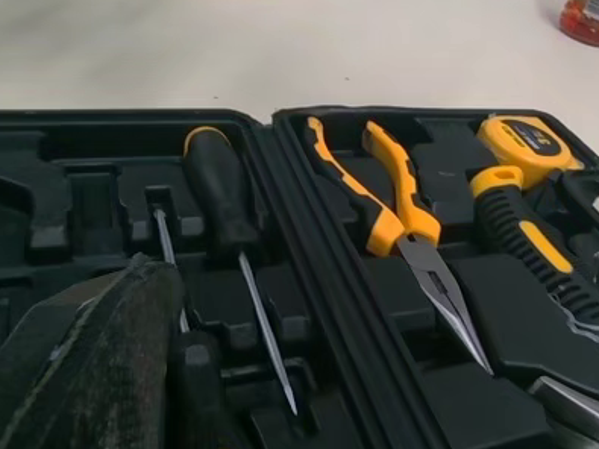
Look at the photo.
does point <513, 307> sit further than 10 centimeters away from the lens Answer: Yep.
